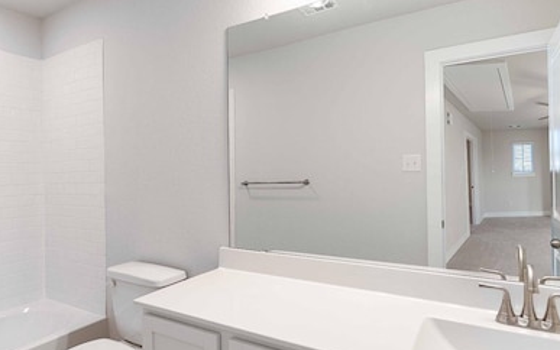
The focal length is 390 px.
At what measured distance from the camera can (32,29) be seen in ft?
8.38

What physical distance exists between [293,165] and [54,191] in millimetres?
1850

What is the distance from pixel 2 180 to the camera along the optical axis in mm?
2358

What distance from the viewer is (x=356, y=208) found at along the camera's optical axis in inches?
64.1

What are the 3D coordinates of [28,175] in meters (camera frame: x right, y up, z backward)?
(-1.80, 0.00, -2.52)

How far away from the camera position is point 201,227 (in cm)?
193

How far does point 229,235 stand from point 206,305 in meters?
0.56

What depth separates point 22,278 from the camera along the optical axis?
96.8 inches

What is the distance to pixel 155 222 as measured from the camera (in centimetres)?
208

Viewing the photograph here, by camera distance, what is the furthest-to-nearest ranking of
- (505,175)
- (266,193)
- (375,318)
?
(266,193) → (505,175) → (375,318)

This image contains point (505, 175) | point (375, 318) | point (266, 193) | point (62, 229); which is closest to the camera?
point (375, 318)

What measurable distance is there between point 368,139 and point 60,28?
2.27 m

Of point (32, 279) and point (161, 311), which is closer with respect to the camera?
point (161, 311)

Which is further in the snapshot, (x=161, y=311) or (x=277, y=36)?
(x=277, y=36)

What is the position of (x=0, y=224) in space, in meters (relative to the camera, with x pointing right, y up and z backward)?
(-1.87, -0.33, -2.34)

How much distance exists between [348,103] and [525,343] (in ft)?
3.19

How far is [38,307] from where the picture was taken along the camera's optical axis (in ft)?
8.02

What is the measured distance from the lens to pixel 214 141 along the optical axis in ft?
6.18

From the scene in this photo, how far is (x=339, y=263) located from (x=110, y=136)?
156 cm

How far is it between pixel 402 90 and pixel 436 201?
43 cm

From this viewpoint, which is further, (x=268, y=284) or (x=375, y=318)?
(x=268, y=284)

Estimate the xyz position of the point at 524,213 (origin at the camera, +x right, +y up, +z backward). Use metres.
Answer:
(0.80, -0.13, -1.42)

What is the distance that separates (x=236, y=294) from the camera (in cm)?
145
